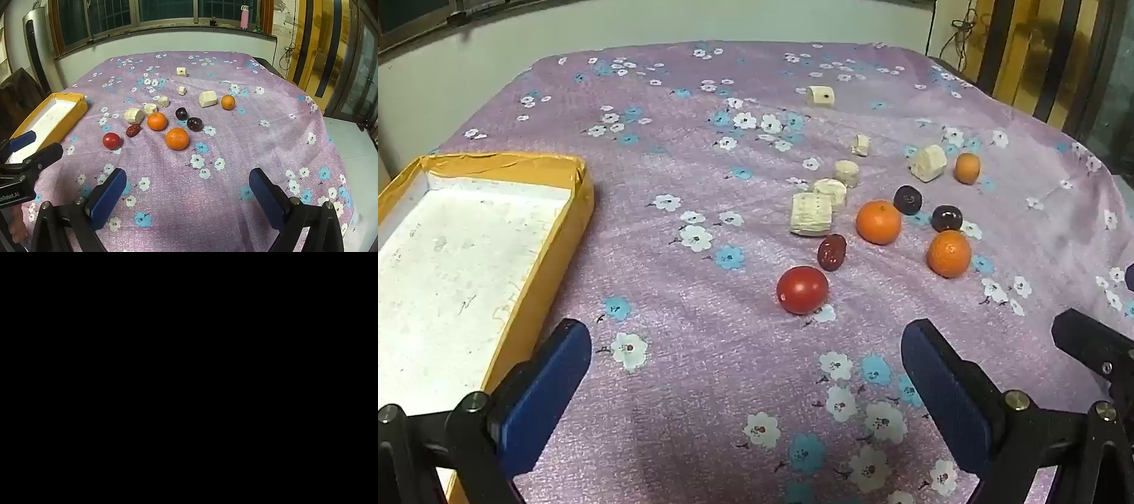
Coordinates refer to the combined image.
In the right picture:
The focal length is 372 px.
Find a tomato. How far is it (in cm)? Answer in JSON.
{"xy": [803, 289], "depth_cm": 20.3}
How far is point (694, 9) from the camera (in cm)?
113.5
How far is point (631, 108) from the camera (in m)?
0.430
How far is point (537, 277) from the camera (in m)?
0.185
